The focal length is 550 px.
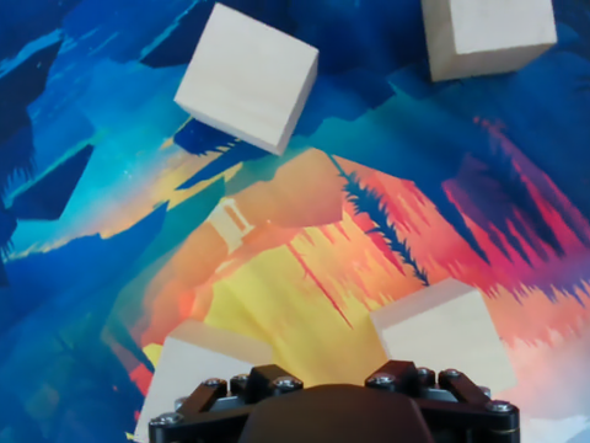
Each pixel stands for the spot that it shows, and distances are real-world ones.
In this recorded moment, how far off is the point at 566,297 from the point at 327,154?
0.619ft

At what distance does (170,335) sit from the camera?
0.315 metres

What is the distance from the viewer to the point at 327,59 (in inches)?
14.44

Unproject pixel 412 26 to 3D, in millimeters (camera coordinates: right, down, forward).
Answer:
(78, -129, 365)

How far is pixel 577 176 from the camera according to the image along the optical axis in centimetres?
36.4

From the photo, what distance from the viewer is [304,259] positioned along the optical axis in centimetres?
36.9

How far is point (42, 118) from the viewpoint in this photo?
372 mm

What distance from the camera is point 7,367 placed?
14.67 inches

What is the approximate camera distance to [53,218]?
0.372 meters

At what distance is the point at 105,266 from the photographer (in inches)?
14.62

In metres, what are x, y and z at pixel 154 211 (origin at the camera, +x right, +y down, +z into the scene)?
(-0.091, -0.007, 0.371)

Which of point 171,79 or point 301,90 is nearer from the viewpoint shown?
point 301,90

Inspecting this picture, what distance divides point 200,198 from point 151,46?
0.338ft

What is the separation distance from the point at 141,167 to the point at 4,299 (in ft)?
0.399

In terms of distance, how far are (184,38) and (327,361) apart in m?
0.231

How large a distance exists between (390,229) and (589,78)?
17.0 cm

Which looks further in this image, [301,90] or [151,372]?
[151,372]

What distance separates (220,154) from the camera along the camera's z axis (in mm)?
370

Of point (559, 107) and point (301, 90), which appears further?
point (559, 107)

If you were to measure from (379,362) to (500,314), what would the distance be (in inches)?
3.49

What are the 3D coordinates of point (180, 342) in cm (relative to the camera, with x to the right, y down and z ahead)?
(-6.3, 6.7, 31.1)
